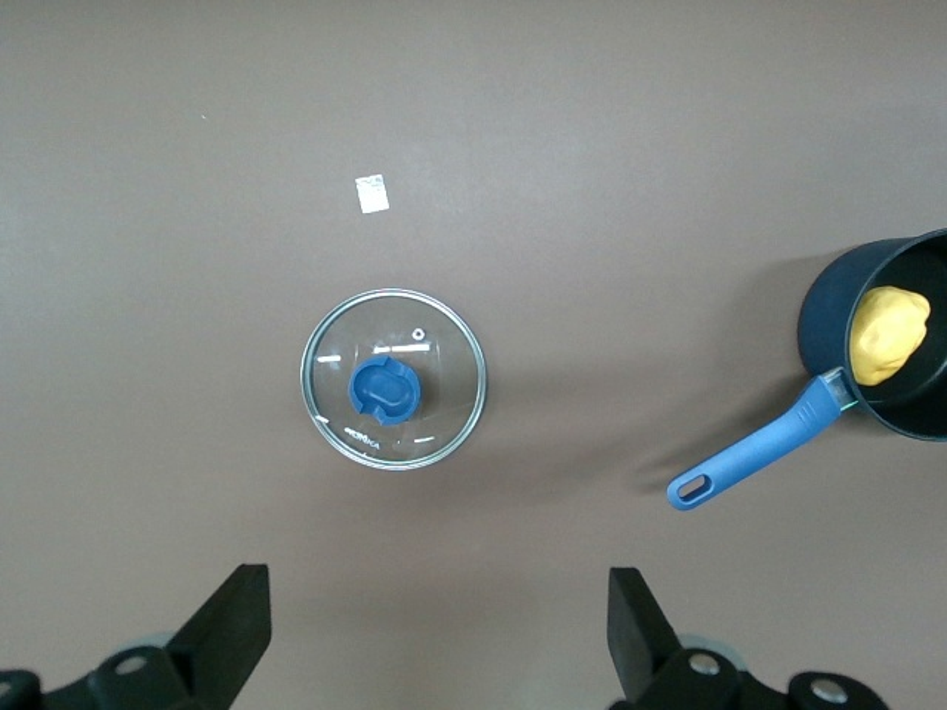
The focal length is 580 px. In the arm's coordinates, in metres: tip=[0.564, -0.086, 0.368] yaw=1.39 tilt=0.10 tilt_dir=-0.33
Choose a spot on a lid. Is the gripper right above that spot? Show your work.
Lid: pixel (394, 380)
Where the gripper would land: (472, 353)
Error right in the picture ≈ -0.067 m
Error up in the picture ≈ -0.015 m
Picture right, in the arm's axes = (cos(yaw), sin(yaw)) = (cos(1.39), sin(1.39)) = (0.180, 0.984)
Picture up, in the arm's axes = (-sin(yaw), cos(yaw)) = (-0.984, 0.180)
Move = error right · picture right + error up · picture up = -0.067 · (0.180, 0.984) + (-0.015) · (-0.984, 0.180) = (0.003, -0.069) m
New position = tip + move = (0.564, -0.086) + (0.003, -0.069) = (0.567, -0.155) m
Length of the move = √(0.003² + (-0.069)²) = 0.069 m
Lined up (within 0.02 m)? 0.069 ≥ 0.02, so no
